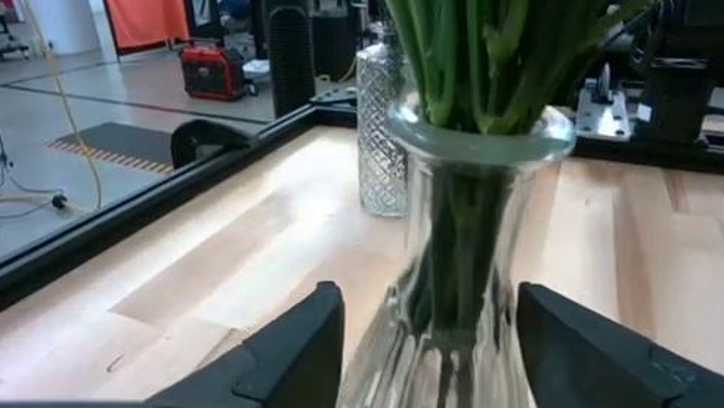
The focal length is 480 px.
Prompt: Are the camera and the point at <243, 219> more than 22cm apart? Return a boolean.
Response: True

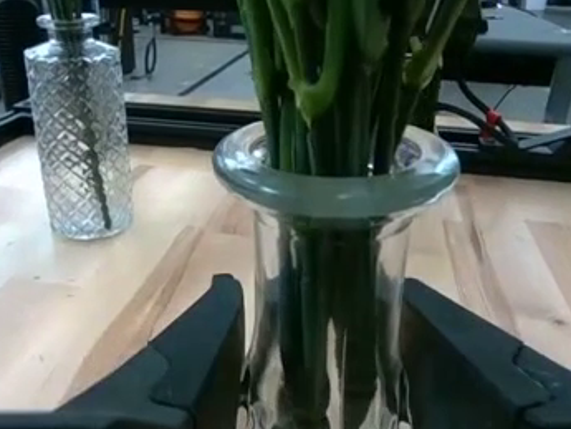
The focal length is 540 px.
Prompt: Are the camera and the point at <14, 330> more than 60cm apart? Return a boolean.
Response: False

